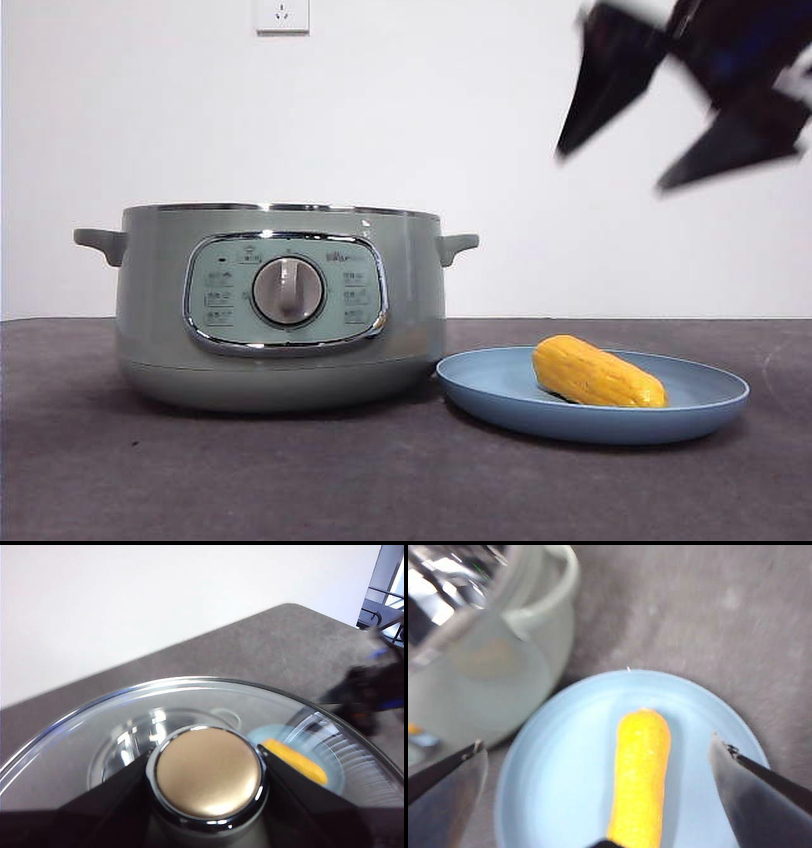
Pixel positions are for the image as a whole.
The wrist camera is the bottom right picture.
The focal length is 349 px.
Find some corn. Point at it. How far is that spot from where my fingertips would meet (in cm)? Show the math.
Where the fingertips would meet: pixel (600, 750), depth: about 13.4 cm
Corn: pixel (640, 781), depth: about 24.1 cm
Forward = object depth - fingertip depth = 24.1 - 13.4 = 10.7 cm
Right of the fingertips: about 2.8 cm
Down from the fingertips: about 4.2 cm
Straight-line distance = sqrt(forward^2 + right^2 + down^2) = sqrt(10.7^2 + 2.8^2 + 4.2^2) = 11.8 cm
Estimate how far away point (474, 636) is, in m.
0.21
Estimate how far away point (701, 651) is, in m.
0.32
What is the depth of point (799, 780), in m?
0.25
